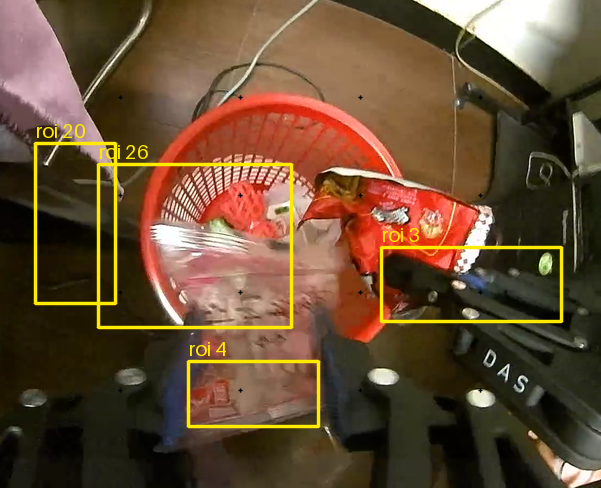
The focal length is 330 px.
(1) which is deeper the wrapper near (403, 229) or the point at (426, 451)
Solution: wrapper near (403, 229)
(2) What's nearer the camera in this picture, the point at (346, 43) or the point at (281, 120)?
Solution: point at (281, 120)
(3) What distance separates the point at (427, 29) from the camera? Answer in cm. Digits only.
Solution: 76.6
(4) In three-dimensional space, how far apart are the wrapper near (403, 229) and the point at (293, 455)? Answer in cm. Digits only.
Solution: 68.5
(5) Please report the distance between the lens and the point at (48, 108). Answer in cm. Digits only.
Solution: 8.0
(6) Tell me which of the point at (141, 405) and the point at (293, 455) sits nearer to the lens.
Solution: point at (141, 405)
